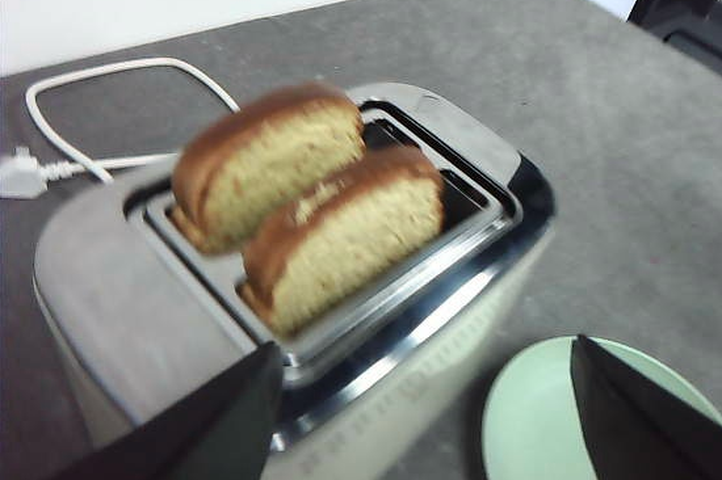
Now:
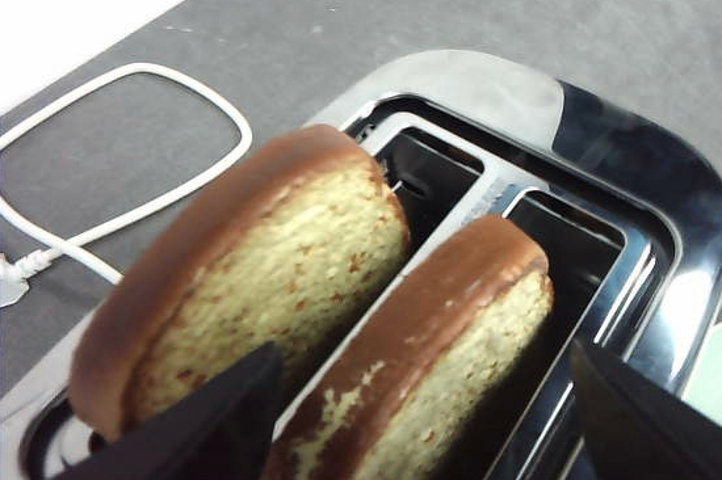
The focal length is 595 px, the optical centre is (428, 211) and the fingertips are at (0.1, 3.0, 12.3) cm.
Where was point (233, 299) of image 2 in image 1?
[271, 153]
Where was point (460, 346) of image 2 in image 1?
[387, 194]
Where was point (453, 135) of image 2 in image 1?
[407, 129]
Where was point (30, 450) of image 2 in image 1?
[127, 206]
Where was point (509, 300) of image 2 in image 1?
[417, 189]
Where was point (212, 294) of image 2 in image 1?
[265, 141]
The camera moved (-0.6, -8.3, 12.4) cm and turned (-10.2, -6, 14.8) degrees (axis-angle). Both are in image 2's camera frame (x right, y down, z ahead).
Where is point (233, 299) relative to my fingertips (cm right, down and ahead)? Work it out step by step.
Match in image 1: (271, 153)
Lens distortion: small
Corrected for the turn = (271, 153) rotated by (10.2, 6, -14.8) degrees = (309, 82)
Parallax in y = 82 - 299 = -217 px
Pixels from centre = 82 - 211 = -129 px
Depth = (focal length × move down - pixels from centre × move ahead) / parallax = (595 × (-8.3) - (-129) × 12.4) / (-217) = (-4938.5 - (-1599.6)) / (-217) = -3338.9 / (-217) = 15.4 cm
Right of the camera = (x - centre x) × depth / focal length = (233 - 428) × 15.4 / 595 = -5.0 cm
Down from the camera = (y - centre y) × depth / focal length = (299 - 211) × 15.4 / 595 = 2.3 cm
Offset = (right, down, depth) - fingertips = (-5.0, 2.3, 15.4) - (0.1, 3.0, 12.3) = (-5.1, -0.7, 3.1) cm
Between the fingers? no
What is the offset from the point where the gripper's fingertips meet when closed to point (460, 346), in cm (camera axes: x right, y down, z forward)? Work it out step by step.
Match in image 1: (387, 194)
Lens distortion: small
Corrected for the turn = (387, 194) rotated by (10.2, 6, -14.8) degrees = (432, 91)
Parallax in y = 91 - 346 = -255 px
Pixels from centre = 91 - 211 = -120 px
Depth = (focal length × move down - pixels from centre × move ahead) / parallax = (595 × (-8.3) - (-120) × 12.4) / (-255) = (-4938.5 - (-1488)) / (-255) = -3450.5 / (-255) = 13.5 cm
Right of the camera = (x - centre x) × depth / focal length = (460 - 428) × 13.5 / 595 = 0.7 cm
Down from the camera = (y - centre y) × depth / focal length = (346 - 211) × 13.5 / 595 = 3.1 cm
Offset = (right, down, depth) - fingertips = (0.7, 3.1, 13.5) - (0.1, 3.0, 12.3) = (0.6, 0.1, 1.2) cm
Between the fingers? maybe
